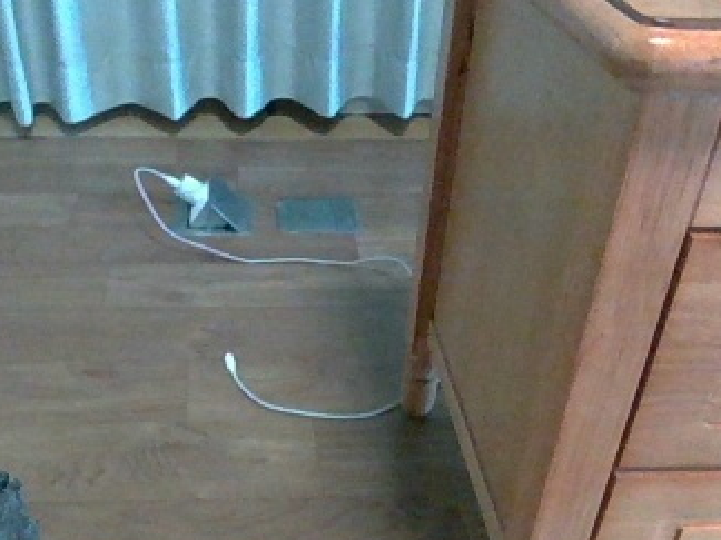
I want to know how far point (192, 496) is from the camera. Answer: 0.832 metres
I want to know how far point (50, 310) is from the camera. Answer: 1.084 metres
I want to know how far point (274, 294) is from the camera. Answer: 1.158 metres
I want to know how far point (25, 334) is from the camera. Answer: 1.034 metres
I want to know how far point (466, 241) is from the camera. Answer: 0.732 metres
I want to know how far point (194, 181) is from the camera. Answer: 1.363 metres
